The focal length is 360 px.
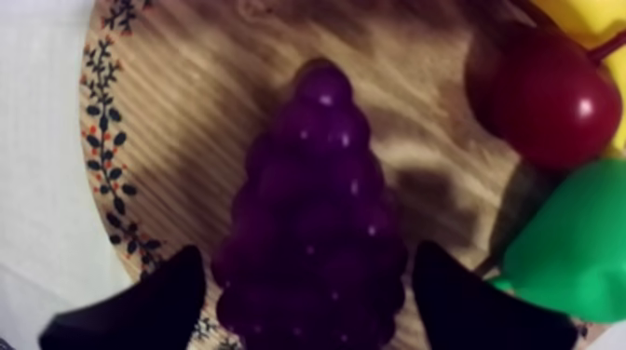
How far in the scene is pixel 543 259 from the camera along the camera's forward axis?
0.108 meters

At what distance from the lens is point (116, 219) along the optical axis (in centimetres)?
15.1

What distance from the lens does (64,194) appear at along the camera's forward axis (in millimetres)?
155

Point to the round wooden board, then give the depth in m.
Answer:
(107, 140), 0.138 m

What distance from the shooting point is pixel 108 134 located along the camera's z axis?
0.137 m

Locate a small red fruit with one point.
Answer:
(550,92)

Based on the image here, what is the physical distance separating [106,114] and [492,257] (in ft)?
0.584

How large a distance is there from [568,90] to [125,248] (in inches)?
7.53

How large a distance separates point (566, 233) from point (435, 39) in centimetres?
8.0

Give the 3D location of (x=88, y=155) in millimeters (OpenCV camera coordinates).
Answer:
(-108, -10, 142)

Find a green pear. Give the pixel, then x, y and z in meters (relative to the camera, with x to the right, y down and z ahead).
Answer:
[568, 243], at (0.081, 0.022, 0.099)

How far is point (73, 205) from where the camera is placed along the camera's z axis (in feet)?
0.515

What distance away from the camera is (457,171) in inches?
5.16

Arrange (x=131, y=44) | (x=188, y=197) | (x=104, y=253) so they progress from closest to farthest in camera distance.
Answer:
(x=131, y=44) < (x=188, y=197) < (x=104, y=253)

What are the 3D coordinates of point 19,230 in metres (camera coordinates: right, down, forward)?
(-0.193, 0.034, 0.168)

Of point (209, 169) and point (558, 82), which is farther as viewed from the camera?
point (209, 169)

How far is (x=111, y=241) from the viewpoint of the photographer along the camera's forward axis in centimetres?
15.6

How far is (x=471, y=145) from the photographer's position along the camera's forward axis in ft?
0.417

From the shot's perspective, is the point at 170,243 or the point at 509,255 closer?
the point at 509,255
